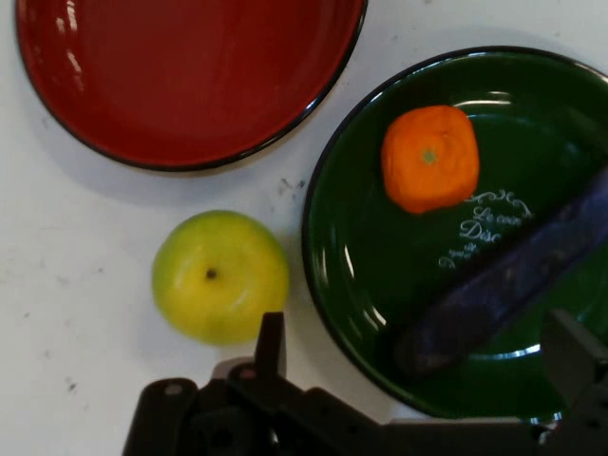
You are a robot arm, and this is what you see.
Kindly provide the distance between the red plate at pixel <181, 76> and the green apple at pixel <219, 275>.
roughly 0.162 m

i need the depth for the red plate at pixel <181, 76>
roughly 0.407 m

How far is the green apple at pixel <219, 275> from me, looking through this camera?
roughly 0.325 m

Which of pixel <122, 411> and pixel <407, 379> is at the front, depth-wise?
pixel <407, 379>

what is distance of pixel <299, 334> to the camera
roughly 0.382 m

